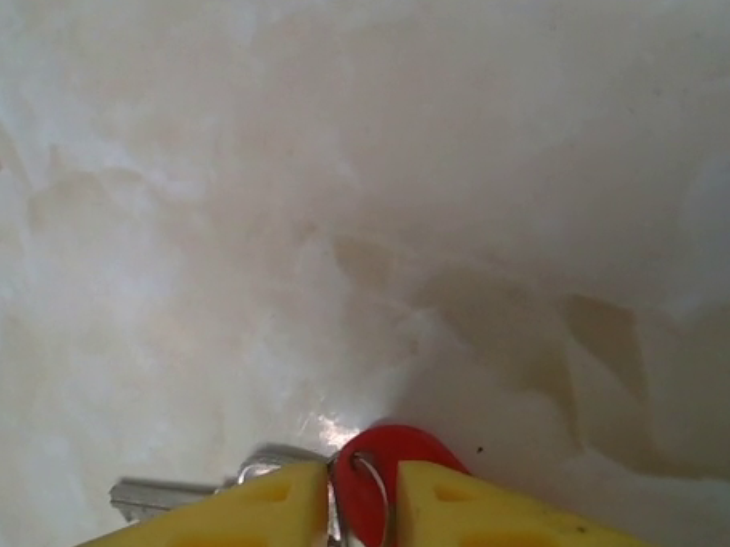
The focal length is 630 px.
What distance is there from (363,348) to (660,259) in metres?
0.045

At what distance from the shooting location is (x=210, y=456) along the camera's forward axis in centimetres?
11.7

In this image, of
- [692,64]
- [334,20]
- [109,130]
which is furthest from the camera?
[109,130]

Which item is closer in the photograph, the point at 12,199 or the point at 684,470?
the point at 684,470

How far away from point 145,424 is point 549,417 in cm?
7.7

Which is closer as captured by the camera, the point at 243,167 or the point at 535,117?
the point at 535,117

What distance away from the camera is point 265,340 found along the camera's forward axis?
0.109m

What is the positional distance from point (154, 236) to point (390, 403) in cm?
5.5

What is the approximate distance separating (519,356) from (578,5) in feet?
0.159

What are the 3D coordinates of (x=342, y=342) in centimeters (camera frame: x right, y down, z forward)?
(-0.4, 1.1, 10.2)

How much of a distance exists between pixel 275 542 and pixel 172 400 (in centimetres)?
5.8

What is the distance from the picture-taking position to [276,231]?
10.6 centimetres

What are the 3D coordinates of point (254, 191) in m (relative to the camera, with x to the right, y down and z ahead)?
(-0.019, -0.014, 0.107)

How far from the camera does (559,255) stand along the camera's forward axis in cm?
8.6

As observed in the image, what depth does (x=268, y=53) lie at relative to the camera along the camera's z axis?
10.4 centimetres

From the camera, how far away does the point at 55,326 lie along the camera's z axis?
13.3 cm

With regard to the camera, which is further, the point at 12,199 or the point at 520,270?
the point at 12,199

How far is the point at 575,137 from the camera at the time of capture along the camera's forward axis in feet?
0.275

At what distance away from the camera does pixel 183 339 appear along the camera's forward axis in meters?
0.117

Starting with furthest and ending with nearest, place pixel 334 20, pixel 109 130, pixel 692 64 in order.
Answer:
pixel 109 130, pixel 334 20, pixel 692 64

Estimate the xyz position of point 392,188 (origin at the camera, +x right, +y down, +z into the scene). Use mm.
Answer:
(4, -13, 96)

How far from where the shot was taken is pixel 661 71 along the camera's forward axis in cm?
7.9
